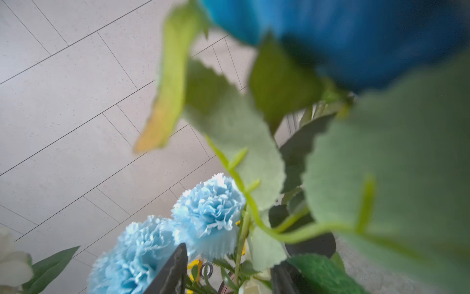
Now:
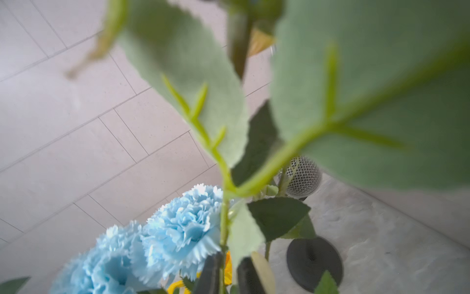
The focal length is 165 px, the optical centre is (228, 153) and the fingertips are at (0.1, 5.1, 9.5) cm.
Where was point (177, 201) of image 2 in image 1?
[198, 190]
